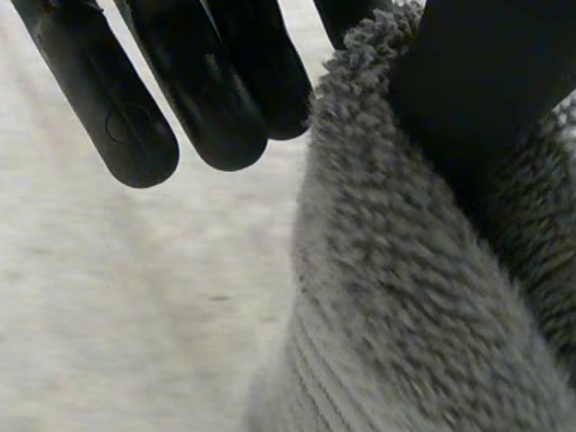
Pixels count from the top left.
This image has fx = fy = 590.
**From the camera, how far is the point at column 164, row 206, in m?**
0.650

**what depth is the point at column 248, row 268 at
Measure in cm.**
66.0

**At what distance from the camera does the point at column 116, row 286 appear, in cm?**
60.3

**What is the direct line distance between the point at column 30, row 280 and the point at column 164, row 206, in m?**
0.153

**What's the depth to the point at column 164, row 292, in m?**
0.619

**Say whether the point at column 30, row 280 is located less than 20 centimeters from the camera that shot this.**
no

